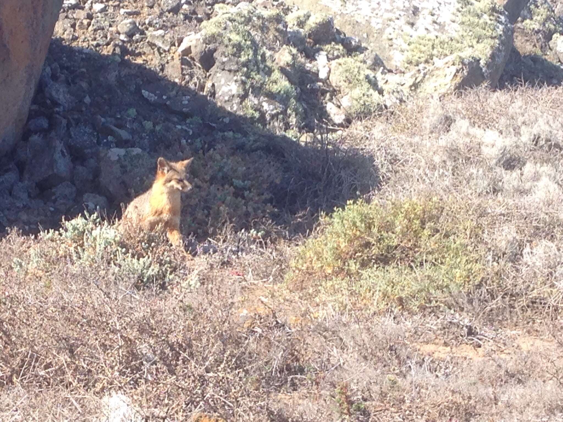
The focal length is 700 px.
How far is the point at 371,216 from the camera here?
24.0 feet

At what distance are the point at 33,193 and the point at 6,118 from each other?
0.91 m

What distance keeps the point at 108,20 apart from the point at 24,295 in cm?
713

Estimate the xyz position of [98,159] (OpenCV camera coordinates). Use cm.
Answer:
(-227, -64, 866)

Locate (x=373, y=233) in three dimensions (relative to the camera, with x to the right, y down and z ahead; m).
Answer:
(0.94, 0.24, 7.13)

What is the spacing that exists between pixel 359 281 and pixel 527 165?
3.80m

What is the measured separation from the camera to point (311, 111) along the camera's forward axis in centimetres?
1115

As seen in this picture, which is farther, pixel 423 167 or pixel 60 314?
pixel 423 167

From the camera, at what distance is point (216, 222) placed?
8.10m

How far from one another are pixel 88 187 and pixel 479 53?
744 cm

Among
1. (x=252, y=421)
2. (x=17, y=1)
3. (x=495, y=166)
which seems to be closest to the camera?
(x=252, y=421)

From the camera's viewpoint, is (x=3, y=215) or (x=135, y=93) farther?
(x=135, y=93)

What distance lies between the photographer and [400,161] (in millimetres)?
9484

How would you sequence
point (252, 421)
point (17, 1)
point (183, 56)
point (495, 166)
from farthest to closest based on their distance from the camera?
point (183, 56) → point (495, 166) → point (17, 1) → point (252, 421)

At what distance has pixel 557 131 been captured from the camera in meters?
10.1

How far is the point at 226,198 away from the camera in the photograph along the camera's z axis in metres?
8.32

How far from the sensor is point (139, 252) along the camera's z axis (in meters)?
7.23

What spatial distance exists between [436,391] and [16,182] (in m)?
5.60

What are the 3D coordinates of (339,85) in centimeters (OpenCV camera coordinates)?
(97, -211, 1168)

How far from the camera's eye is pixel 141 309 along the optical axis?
467 cm

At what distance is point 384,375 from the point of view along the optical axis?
501 cm

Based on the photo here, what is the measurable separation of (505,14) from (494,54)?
1.87 meters

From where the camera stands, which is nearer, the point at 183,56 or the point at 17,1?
the point at 17,1
